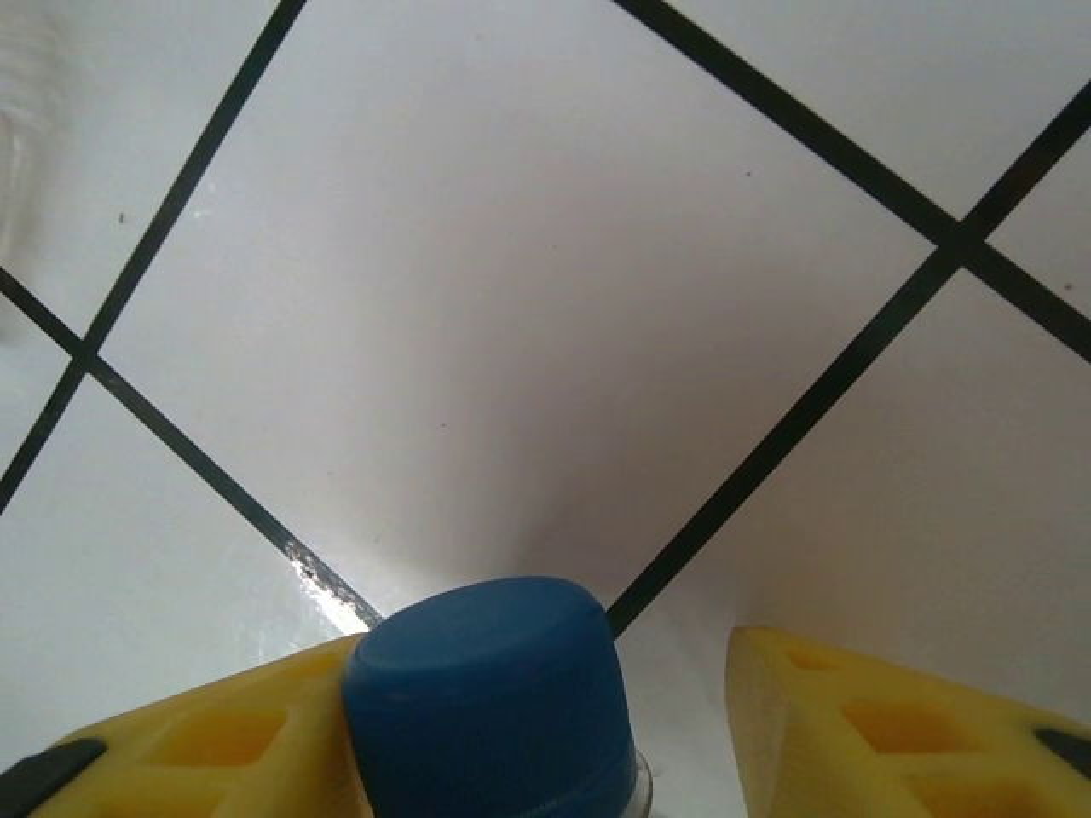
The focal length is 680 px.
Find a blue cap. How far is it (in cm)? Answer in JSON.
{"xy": [486, 711], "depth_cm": 6.9}
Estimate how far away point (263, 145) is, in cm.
10.8
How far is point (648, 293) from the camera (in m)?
0.097
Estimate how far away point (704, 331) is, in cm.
9.6
